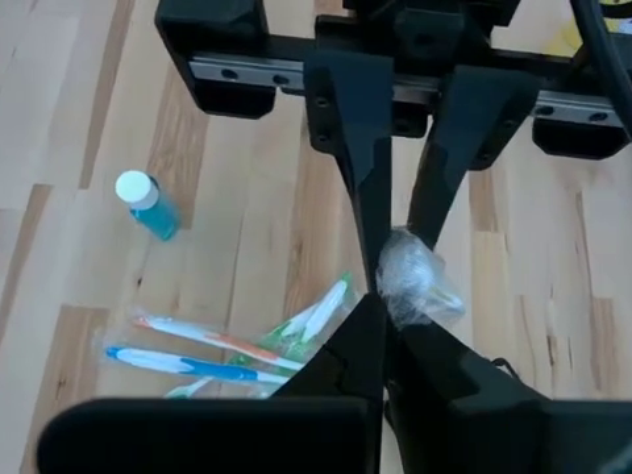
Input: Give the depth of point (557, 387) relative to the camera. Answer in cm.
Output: The camera is 38.4 centimeters from point (557, 387).
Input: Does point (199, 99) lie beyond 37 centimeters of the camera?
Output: no
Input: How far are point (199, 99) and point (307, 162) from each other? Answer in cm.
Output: I'd say 22.9 centimeters.
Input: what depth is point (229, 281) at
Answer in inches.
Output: Roughly 14.8 inches.
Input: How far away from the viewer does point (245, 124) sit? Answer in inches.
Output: About 16.4 inches from the camera.
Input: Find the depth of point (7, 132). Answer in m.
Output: Point (7, 132) sits about 0.387 meters away.
